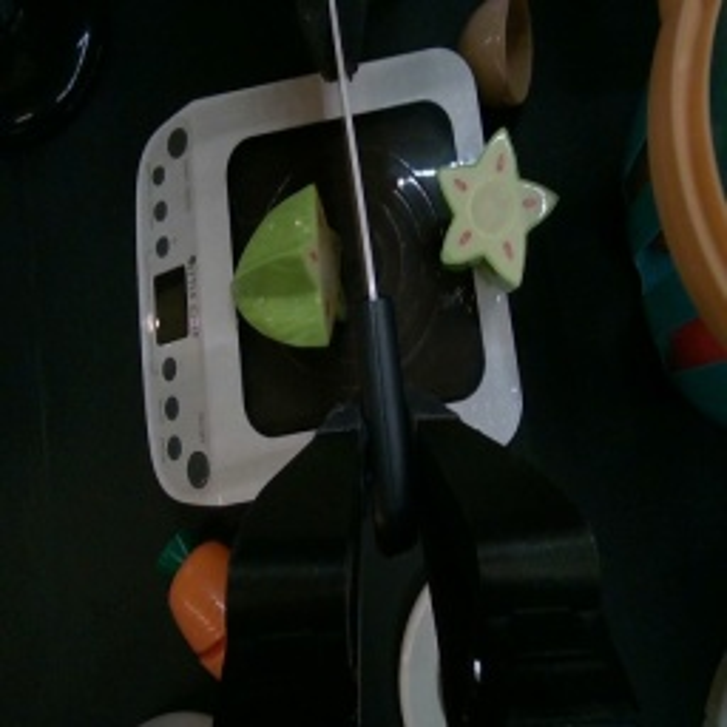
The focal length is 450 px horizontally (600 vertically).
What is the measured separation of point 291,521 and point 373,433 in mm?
42

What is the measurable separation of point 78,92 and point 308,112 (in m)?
0.161

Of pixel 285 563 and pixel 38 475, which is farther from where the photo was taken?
pixel 38 475

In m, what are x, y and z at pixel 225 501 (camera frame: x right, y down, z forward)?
(-0.072, 0.054, 0.233)

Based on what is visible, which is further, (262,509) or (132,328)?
(132,328)

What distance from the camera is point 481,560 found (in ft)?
0.241

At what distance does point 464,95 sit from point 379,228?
0.074 m

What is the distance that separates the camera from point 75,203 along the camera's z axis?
0.286m

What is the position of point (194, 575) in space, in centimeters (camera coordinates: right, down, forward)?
(-8.5, 8.0, 22.4)

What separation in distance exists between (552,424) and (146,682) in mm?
248

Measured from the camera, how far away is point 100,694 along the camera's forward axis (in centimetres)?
24.2

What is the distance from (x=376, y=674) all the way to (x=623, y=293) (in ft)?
0.692

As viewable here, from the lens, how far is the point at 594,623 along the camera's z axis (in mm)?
72

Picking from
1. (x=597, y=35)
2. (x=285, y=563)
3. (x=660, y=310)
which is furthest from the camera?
(x=597, y=35)

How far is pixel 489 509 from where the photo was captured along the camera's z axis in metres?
0.079

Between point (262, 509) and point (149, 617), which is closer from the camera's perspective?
point (262, 509)

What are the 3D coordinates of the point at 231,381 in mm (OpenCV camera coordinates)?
(-71, 7, 241)

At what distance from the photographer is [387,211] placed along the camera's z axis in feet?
0.828

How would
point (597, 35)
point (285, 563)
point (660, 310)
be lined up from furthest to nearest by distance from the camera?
point (597, 35)
point (660, 310)
point (285, 563)

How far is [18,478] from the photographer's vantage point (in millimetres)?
262

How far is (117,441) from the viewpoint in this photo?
10.30 inches

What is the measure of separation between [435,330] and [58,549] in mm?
235

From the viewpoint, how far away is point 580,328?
0.254 meters
